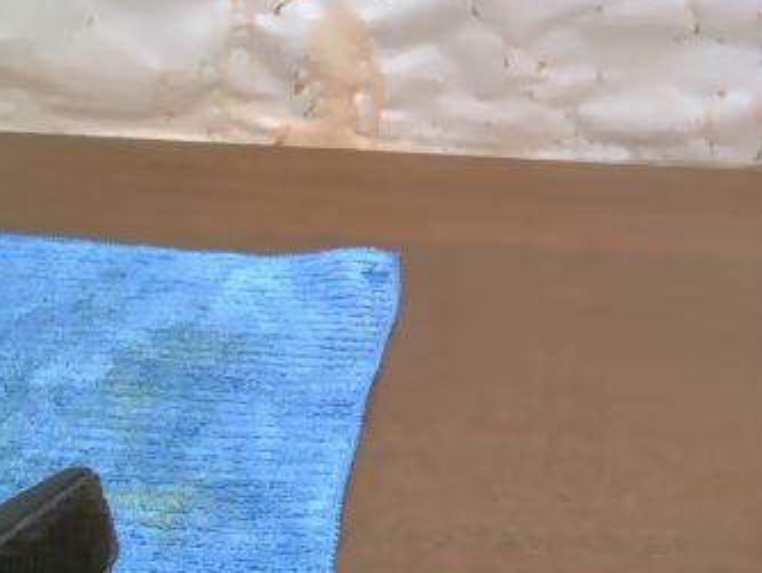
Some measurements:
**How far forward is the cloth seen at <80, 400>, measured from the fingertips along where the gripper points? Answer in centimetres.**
About 19.4 cm.

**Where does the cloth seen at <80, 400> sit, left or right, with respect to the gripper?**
Left.

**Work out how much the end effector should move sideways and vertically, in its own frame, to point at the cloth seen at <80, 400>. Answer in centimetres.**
Left: 18.7 cm, down: 14.8 cm.

